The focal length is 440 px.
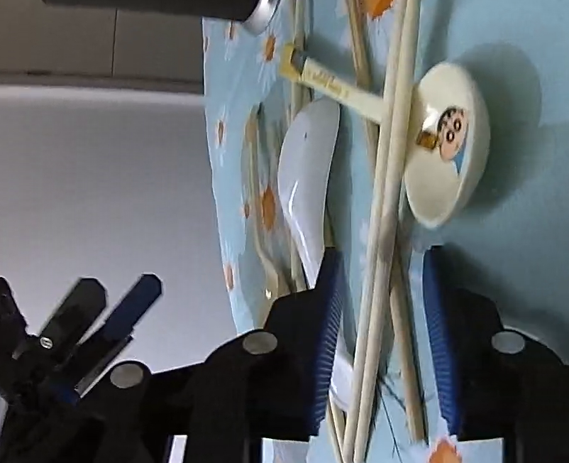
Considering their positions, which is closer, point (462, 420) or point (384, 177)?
point (462, 420)

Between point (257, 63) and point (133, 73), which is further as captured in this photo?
point (133, 73)

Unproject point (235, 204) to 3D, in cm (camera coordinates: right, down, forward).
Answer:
(-4.0, -2.1, 35.4)

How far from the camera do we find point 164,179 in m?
1.631

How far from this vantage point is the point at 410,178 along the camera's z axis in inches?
4.80

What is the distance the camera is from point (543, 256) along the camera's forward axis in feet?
0.288

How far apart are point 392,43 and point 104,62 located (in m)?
1.727

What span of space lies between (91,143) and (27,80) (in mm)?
415

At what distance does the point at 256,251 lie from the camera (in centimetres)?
30.6

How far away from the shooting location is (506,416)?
2.63 inches

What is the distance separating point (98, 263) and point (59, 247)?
0.501 ft

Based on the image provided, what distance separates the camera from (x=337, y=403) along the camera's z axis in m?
0.193

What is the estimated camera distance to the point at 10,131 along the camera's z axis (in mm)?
1484

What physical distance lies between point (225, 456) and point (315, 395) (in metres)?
0.025

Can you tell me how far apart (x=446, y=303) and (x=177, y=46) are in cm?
168.8

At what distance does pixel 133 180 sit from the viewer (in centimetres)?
158.7

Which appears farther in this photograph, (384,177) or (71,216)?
(71,216)

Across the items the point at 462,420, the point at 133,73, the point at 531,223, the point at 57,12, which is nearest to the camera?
the point at 462,420

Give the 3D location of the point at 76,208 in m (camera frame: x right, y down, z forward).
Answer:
(-0.760, -0.052, 1.460)

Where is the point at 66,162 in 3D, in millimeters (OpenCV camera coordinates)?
(-853, -223, 1521)

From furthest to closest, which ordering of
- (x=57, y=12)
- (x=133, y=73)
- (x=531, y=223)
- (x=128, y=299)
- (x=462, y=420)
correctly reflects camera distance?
(x=133, y=73) > (x=57, y=12) > (x=128, y=299) > (x=531, y=223) > (x=462, y=420)

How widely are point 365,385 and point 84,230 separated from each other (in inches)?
58.28

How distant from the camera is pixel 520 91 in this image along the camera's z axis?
8.9 cm
